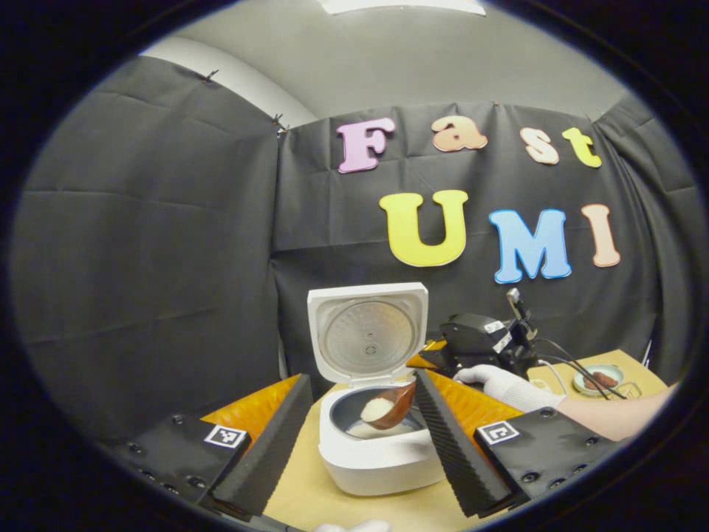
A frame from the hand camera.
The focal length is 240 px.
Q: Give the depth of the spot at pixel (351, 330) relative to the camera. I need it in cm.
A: 49.7 cm
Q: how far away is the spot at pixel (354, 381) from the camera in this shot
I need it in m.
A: 0.532 m
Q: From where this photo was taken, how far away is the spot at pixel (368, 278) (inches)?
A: 37.5 in
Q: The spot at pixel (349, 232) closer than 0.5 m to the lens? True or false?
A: false
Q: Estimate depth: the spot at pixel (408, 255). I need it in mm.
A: 917 mm
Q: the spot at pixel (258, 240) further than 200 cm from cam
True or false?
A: false
